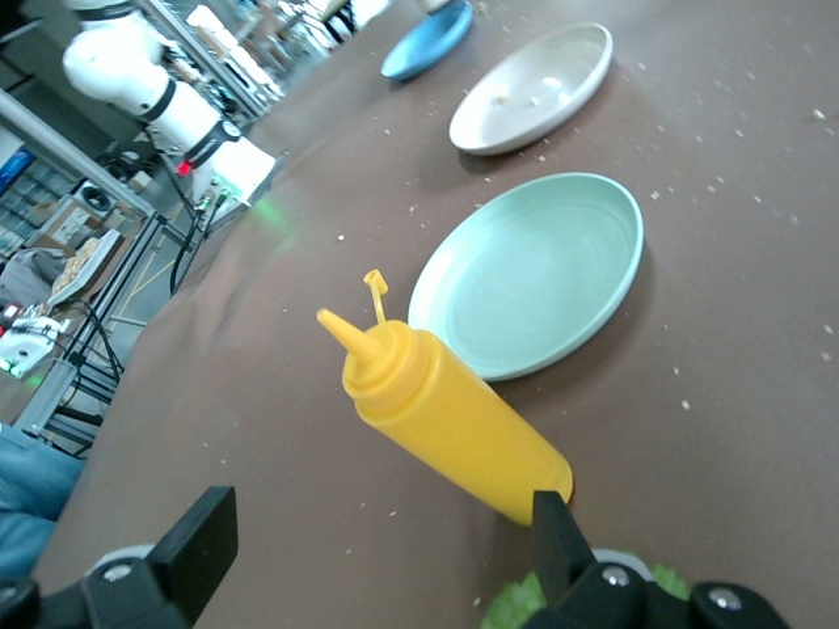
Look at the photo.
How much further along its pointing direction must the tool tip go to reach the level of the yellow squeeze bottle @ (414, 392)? About 41 mm along the axis.
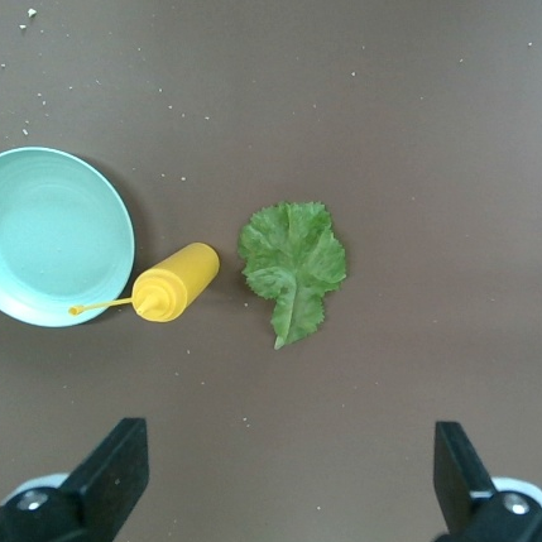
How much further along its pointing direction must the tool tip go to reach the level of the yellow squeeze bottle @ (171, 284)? About 252 mm along the axis.
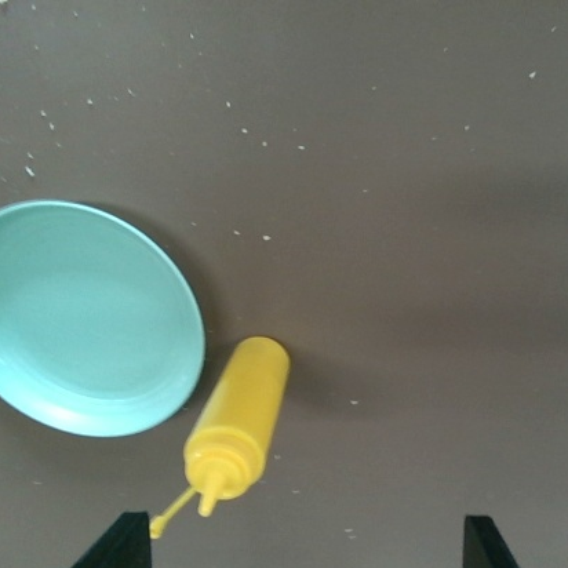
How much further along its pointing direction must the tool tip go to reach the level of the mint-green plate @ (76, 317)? About 276 mm along the axis.
